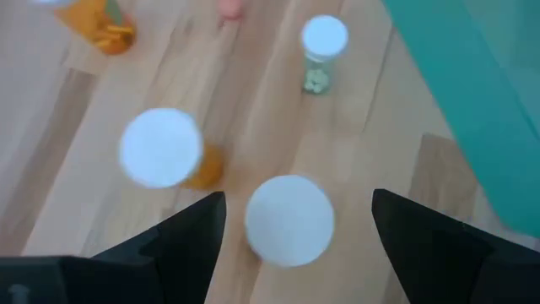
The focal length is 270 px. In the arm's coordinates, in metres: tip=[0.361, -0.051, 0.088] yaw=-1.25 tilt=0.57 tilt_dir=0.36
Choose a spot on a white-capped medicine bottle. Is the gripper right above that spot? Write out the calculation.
White-capped medicine bottle: pixel (289, 219)
Where the gripper would land: (294, 205)
Error right in the image ~ -0.003 m
Error up in the image ~ -0.006 m
Image right, in the arm's axes = (cos(yaw), sin(yaw)) = (cos(-1.25), sin(-1.25)) = (0.315, -0.949)
Image up, in the arm's axes = (-sin(yaw), cos(yaw)) = (0.949, 0.315)
Move = error right * image right + error up * image up = -0.003 * (0.315, -0.949) + (-0.006) * (0.949, 0.315) = (-0.007, 0.001) m
Target = tip + move = (0.361, -0.051) + (-0.007, 0.001) = (0.354, -0.050) m
Distance to move = sqrt((-0.007)**2 + 0.001**2) = 0.007 m
Lined up (within 0.02 m)? 0.007 < 0.02, so yes
